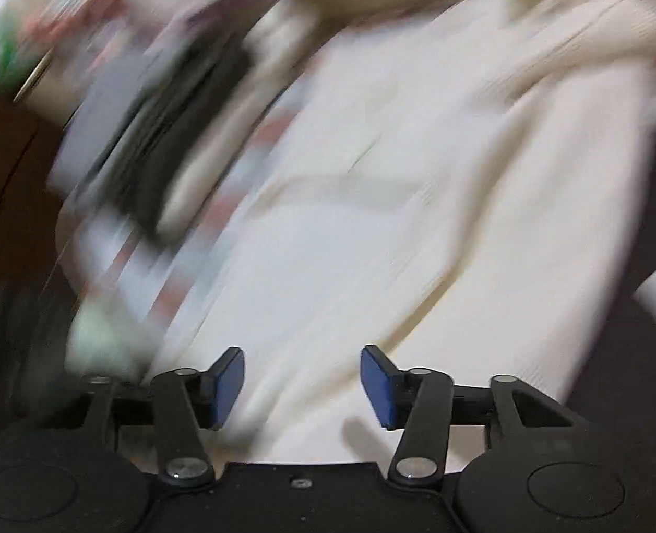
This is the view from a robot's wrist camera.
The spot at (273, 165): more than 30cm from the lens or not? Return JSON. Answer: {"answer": true}
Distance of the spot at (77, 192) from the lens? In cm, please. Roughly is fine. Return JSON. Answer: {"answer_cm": 43}
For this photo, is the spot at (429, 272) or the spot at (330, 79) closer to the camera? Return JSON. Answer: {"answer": "spot at (429, 272)"}
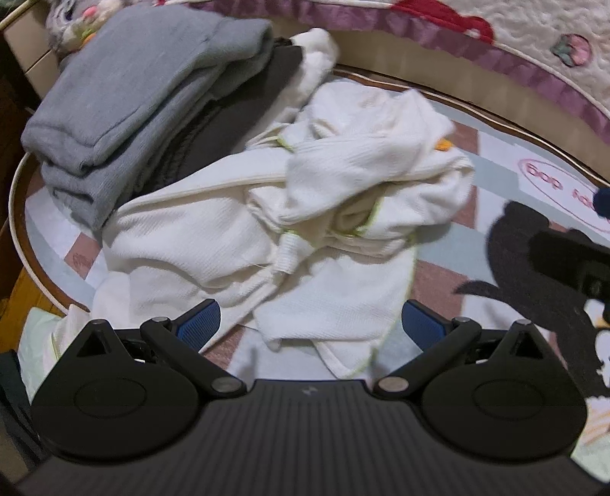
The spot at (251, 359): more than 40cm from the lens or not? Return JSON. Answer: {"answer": false}
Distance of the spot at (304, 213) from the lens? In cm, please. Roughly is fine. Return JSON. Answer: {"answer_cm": 21}
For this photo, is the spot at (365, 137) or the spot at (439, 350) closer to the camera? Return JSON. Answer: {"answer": "spot at (439, 350)"}
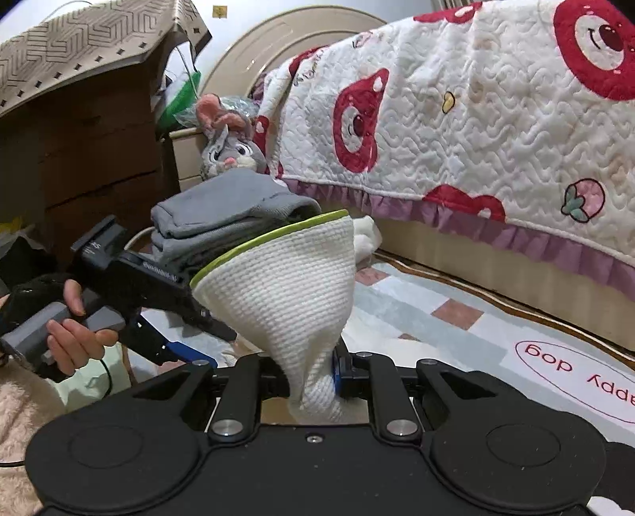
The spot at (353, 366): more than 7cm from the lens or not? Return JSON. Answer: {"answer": true}
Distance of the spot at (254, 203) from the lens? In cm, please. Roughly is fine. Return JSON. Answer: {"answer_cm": 48}
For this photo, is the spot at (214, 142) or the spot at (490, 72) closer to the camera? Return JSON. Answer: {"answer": "spot at (490, 72)"}
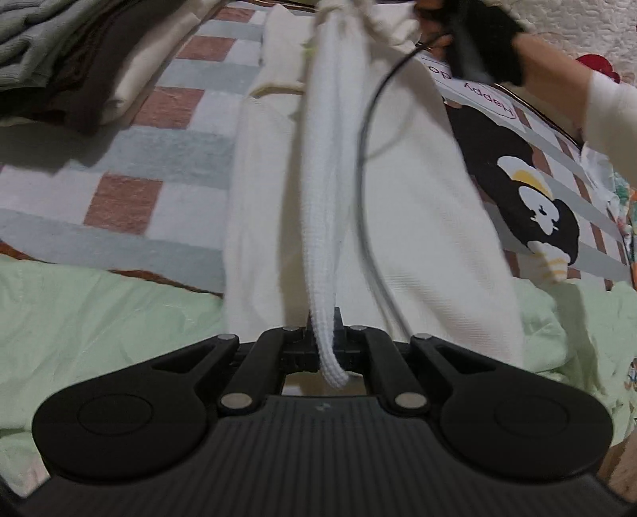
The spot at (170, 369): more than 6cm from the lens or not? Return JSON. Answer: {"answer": true}
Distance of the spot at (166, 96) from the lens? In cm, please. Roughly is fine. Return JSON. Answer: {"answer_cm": 27}
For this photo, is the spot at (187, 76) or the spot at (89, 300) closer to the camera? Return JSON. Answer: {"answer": "spot at (89, 300)"}
